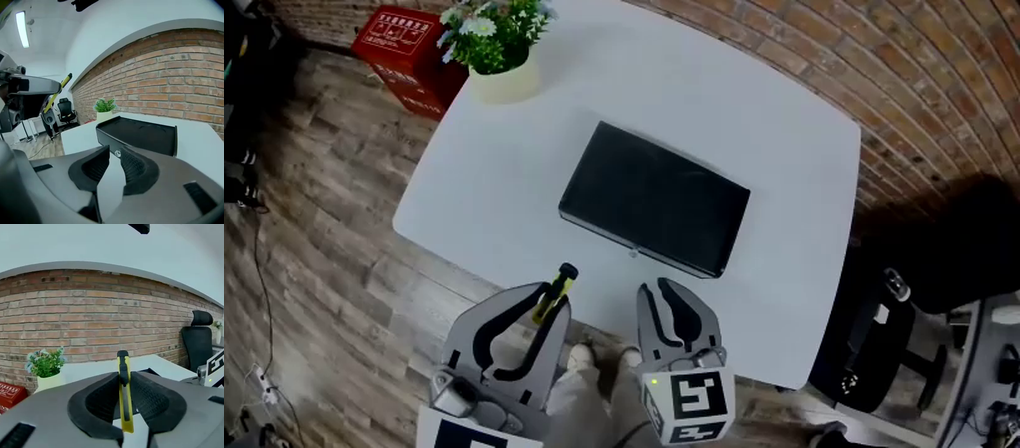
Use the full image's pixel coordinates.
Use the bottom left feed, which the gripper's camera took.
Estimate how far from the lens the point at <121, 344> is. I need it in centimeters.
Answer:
71.3 centimeters
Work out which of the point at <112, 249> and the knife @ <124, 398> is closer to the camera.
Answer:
The knife @ <124, 398>
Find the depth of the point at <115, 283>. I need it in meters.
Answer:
0.647 meters
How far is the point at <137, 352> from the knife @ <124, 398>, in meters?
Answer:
0.674 meters
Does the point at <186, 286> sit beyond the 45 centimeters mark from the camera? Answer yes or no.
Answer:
Yes
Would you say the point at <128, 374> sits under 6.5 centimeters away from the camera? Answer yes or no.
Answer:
No
